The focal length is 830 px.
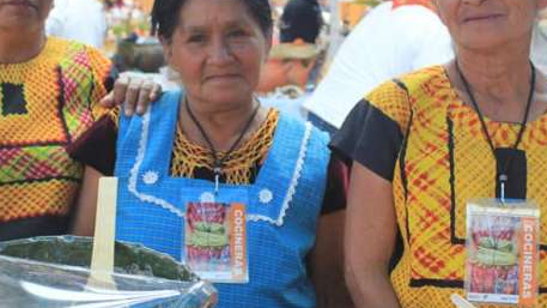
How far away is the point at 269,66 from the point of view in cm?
450

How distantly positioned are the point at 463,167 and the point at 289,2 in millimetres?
4511

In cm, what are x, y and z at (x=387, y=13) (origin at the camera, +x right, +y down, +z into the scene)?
(48, -59, 353)

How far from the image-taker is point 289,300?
1662mm

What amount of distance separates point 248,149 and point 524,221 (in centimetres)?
56

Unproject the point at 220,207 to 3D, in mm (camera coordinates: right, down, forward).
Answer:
(-100, 102, 1582)

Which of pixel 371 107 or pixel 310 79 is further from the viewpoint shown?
pixel 310 79

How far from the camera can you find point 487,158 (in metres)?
1.65

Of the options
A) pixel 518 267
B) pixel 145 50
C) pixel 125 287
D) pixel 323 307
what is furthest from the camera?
pixel 145 50

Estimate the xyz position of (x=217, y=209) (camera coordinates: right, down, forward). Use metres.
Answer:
(-0.11, 0.10, 1.58)

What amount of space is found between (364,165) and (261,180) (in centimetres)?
21

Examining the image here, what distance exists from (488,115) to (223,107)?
542 millimetres

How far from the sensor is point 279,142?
1.74 meters

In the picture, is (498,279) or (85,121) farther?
(85,121)

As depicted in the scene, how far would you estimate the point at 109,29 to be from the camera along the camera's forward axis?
32.0ft

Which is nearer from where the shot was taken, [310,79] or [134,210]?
[134,210]

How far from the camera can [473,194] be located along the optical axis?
1.64m

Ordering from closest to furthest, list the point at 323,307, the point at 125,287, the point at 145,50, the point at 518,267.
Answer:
the point at 125,287 < the point at 518,267 < the point at 323,307 < the point at 145,50

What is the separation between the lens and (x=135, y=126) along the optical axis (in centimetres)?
176

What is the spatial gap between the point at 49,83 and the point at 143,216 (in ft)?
1.56

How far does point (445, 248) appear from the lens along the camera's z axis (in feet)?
5.31

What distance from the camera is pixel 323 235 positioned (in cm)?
179

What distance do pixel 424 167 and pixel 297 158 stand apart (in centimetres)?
26
